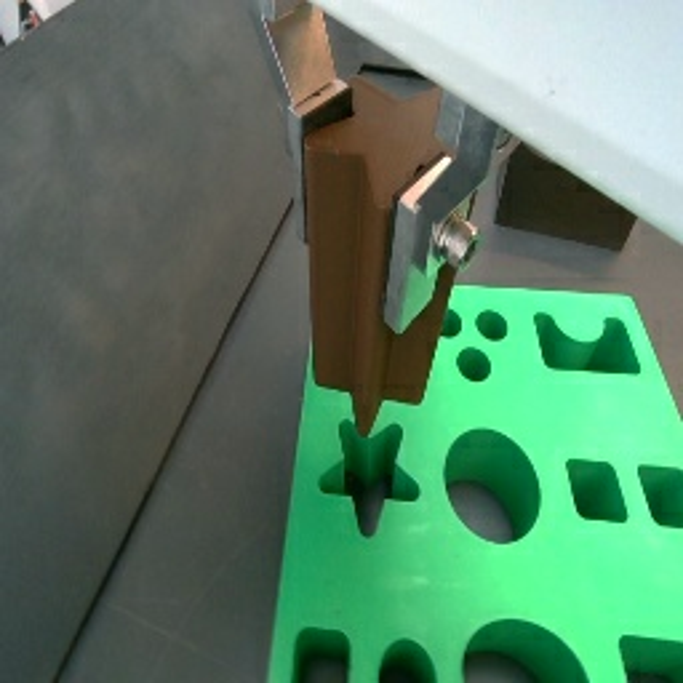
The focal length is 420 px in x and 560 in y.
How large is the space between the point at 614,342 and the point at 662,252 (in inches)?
6.43

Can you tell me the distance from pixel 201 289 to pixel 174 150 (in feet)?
0.31

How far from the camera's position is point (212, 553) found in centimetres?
27.0

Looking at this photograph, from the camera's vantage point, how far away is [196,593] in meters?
0.26

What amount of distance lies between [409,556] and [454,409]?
0.08 m

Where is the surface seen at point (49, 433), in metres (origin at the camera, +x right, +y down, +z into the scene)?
(-0.175, 0.041, 0.255)

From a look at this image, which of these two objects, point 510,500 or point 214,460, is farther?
point 214,460

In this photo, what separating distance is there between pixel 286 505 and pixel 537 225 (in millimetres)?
317

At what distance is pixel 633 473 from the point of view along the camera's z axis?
23.3cm

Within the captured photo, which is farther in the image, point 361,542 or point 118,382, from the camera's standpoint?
point 118,382

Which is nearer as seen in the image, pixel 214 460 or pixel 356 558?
pixel 356 558

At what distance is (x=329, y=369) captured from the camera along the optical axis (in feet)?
0.58

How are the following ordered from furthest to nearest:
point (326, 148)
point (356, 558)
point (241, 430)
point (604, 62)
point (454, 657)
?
point (241, 430) → point (356, 558) → point (454, 657) → point (326, 148) → point (604, 62)

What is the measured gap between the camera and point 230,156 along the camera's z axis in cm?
39.8

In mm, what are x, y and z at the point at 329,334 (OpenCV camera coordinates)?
(-2, -3, 168)

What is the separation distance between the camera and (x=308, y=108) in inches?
4.99

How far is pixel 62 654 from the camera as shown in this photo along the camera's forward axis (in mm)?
239

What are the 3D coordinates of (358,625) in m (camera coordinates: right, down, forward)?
(0.012, 0.102, 0.201)

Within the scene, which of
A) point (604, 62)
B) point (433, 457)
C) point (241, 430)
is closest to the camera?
point (604, 62)

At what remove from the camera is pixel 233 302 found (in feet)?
1.21

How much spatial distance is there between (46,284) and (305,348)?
0.19m

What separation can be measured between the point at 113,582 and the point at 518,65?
0.979 ft

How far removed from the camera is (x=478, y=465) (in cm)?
27.1
